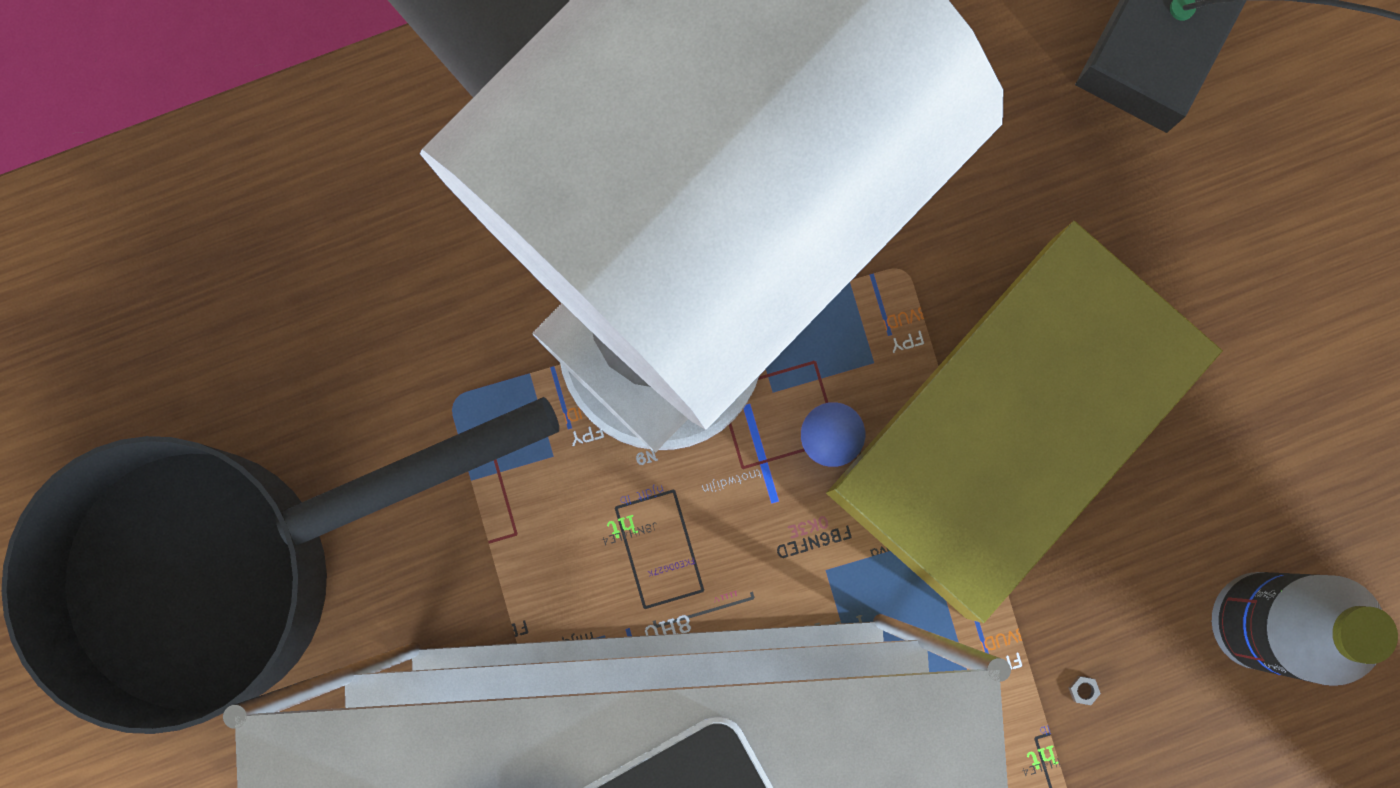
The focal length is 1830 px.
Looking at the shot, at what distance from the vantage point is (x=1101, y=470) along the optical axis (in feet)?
3.527

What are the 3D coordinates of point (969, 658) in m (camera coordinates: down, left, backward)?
(0.108, -0.110, -0.742)

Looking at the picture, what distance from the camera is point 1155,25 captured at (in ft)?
3.681

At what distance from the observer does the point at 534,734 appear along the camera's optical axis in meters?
0.692

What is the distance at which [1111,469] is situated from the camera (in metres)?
1.075

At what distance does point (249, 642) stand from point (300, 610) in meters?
0.090

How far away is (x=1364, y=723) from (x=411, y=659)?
594mm

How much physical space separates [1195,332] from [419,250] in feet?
1.578

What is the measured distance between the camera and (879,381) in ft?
3.777

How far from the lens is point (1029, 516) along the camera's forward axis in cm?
107.3

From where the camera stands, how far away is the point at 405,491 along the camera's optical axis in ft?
3.418

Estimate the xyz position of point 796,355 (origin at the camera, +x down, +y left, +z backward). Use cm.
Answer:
(-2.4, -6.1, -115.2)

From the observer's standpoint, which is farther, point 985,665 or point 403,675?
point 403,675

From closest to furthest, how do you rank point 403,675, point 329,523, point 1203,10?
point 403,675 < point 329,523 < point 1203,10

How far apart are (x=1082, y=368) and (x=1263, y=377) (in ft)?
0.490

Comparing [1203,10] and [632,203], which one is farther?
[1203,10]

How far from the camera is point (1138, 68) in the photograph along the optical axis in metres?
1.120
